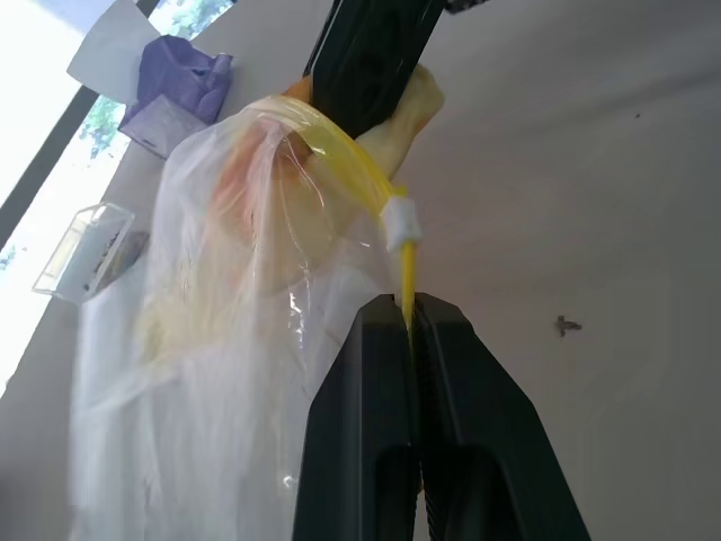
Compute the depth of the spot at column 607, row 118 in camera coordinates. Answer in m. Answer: around 0.176 m
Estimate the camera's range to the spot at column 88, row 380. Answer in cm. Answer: around 37.5 cm
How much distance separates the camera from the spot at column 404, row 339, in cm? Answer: around 7.6 cm
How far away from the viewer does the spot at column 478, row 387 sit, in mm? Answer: around 66 mm
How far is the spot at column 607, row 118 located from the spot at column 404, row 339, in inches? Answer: around 6.1 in
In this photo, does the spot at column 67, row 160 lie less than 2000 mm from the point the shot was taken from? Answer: yes
